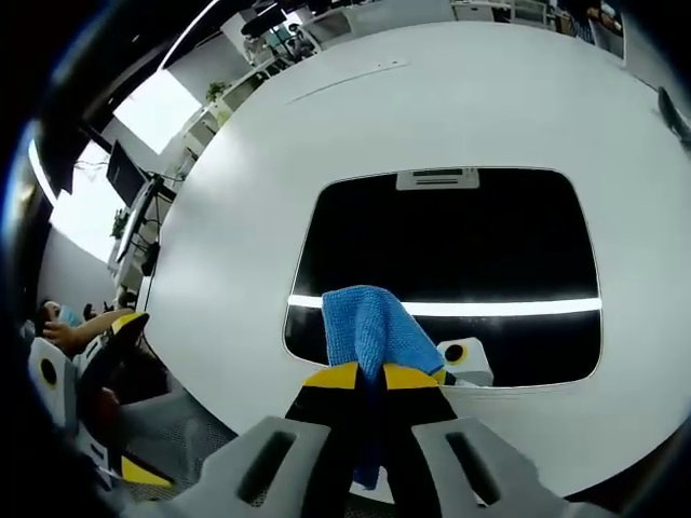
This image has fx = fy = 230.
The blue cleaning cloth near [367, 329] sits 0.11 m from the camera.
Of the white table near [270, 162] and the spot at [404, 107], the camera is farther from the white table near [270, 162].
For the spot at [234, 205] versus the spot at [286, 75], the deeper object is the spot at [286, 75].
